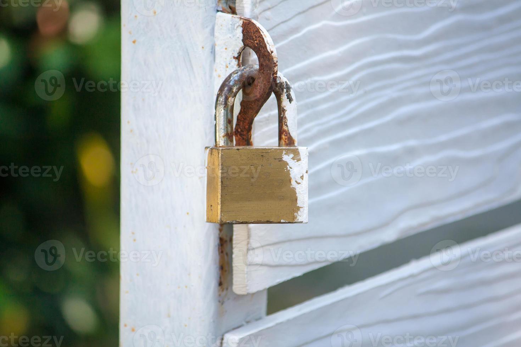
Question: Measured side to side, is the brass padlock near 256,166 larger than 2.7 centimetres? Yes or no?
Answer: Yes

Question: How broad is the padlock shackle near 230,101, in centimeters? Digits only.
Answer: 3.5

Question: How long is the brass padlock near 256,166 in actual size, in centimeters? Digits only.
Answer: 6.5

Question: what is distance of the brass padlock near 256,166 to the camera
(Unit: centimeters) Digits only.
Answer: 28.0

